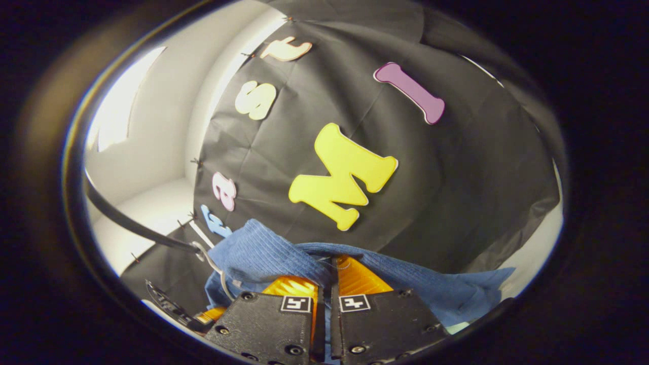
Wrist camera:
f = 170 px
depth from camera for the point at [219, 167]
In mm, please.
Maybe 745 millimetres.
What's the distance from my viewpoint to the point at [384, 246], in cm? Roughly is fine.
Close to 58 centimetres.
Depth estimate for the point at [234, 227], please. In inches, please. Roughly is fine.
About 31 inches from the camera.
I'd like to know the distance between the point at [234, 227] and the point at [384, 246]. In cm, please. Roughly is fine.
About 78 centimetres apart.
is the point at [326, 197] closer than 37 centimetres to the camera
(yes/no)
No
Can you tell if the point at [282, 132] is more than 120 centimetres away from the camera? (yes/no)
No
